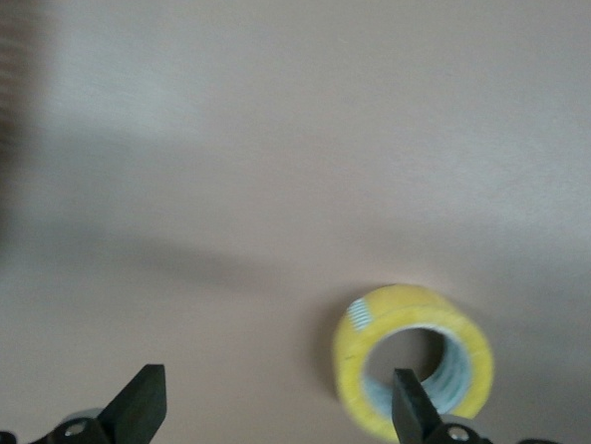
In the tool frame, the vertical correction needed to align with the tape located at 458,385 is 0.057 m down.
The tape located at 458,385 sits 0.186 m from the gripper's fingertips.
